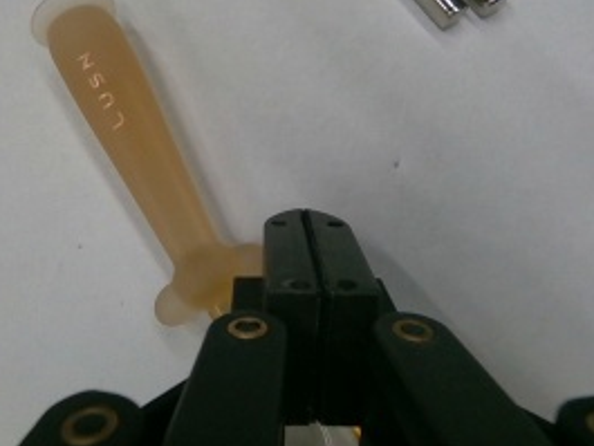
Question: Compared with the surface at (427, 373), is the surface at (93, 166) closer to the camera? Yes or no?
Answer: no

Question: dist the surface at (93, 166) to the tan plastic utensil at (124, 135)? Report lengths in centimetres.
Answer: 1.3 centimeters

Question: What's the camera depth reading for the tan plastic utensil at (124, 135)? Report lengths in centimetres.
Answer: 11.1 centimeters

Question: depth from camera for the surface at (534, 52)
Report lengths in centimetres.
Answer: 12.8 centimeters

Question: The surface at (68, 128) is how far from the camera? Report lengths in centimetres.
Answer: 11.8 centimeters

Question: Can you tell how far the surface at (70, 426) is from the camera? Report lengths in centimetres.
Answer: 5.4 centimeters

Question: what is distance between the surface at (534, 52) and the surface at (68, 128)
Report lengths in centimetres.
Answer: 12.0 centimeters

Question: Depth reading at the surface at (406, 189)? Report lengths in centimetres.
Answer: 11.9 centimeters

